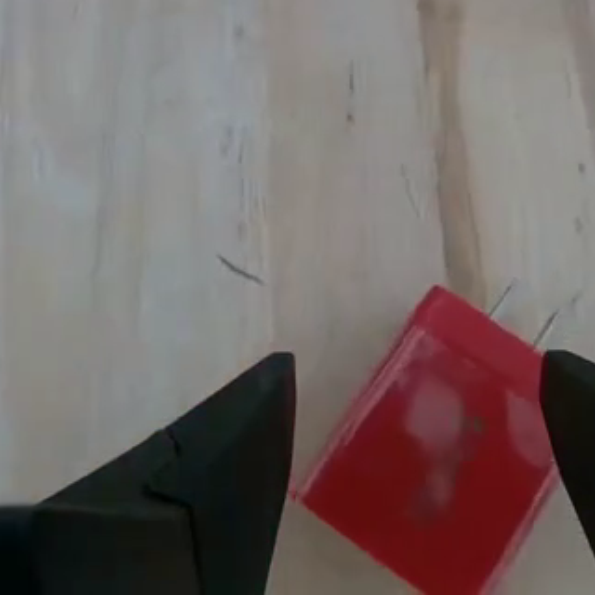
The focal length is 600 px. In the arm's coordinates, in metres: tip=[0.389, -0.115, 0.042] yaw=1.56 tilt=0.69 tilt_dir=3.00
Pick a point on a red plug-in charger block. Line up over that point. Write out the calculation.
Red plug-in charger block: pixel (439, 447)
Where the gripper would land: (400, 386)
Gap right in the image: about 0.008 m
Gap up in the image: about -0.012 m
Image right, in the arm's axes = (cos(yaw), sin(yaw)) = (cos(1.56), sin(1.56)) = (0.011, 1.000)
Image up, in the arm's axes = (-sin(yaw), cos(yaw)) = (-1.000, 0.011)
Move = gap right * image right + gap up * image up = 0.008 * (0.011, 1.000) + (-0.012) * (-1.000, 0.011) = (0.012, 0.008) m
Target = tip + move = (0.389, -0.115) + (0.012, 0.008) = (0.401, -0.107) m
Length of the move = sqrt(0.012^2 + 0.008^2) = 0.014 m
Lined up already (within 0.02 m)? 0.014 < 0.02, so yes
